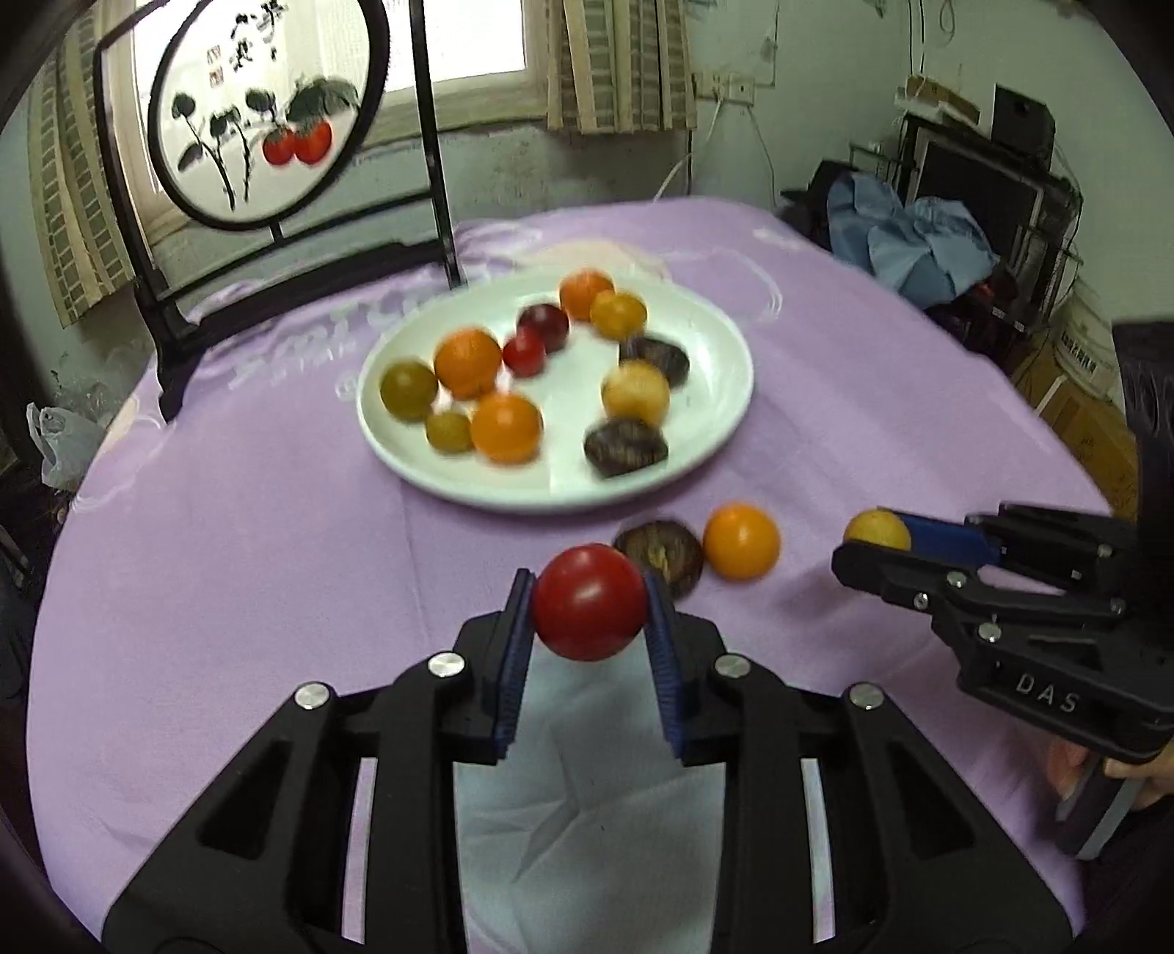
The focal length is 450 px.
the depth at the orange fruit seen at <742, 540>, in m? roughly 0.184 m
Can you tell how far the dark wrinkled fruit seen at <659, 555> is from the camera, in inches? roughly 7.6 in
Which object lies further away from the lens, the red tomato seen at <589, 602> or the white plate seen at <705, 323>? the white plate
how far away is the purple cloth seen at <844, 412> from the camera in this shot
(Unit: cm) roughly 27.0 cm
